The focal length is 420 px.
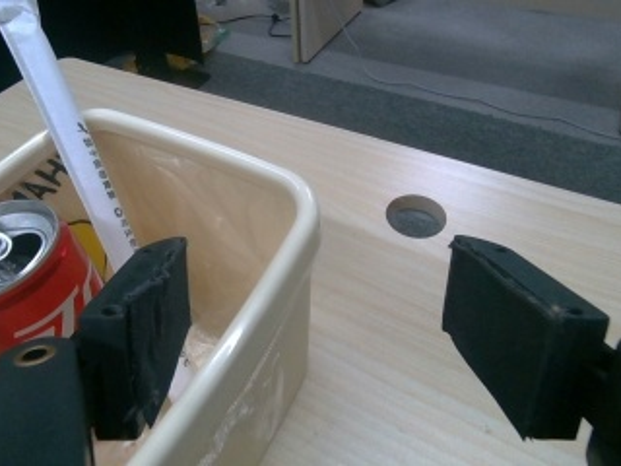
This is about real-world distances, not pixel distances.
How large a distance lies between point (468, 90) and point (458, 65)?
174 mm

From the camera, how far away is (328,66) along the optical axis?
1.702m

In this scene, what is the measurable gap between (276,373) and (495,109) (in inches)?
60.30

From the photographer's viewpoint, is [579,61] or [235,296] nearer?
[235,296]

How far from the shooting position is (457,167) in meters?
0.403

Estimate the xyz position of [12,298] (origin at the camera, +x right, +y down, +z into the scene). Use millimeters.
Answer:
(-110, 24, 147)

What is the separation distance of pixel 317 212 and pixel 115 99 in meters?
0.433

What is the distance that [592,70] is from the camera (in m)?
1.629

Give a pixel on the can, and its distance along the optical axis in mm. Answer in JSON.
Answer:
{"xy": [4, 272], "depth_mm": 151}

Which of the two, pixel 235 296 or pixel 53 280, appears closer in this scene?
pixel 53 280

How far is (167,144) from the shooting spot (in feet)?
0.683

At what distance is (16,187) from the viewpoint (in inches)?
7.91

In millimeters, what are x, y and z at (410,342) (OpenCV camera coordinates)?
(67, 75, 293)

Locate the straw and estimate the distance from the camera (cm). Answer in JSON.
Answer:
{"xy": [76, 136], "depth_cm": 20.2}

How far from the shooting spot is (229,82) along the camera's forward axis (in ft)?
5.407

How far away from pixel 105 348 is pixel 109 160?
0.197m

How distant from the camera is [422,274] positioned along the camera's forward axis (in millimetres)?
327

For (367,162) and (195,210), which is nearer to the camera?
(195,210)

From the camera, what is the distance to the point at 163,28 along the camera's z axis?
1.478m
